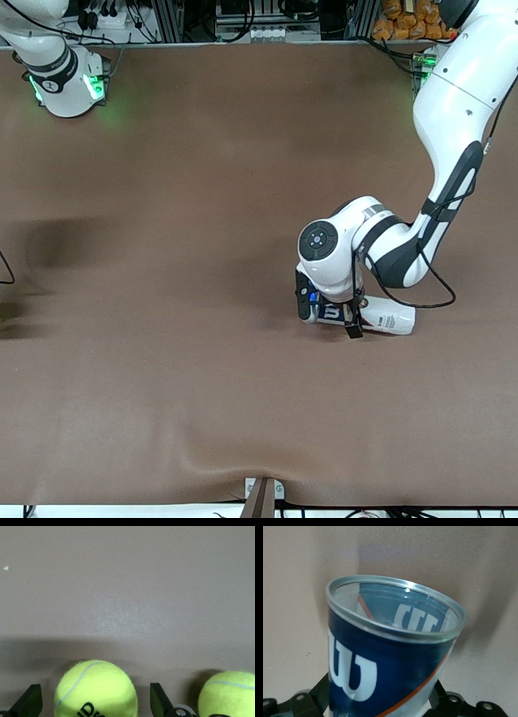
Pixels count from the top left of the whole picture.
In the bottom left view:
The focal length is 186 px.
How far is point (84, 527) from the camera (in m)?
0.198
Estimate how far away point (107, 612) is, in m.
0.190
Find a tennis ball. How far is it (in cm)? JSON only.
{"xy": [95, 698], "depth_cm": 12.6}
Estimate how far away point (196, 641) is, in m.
0.195
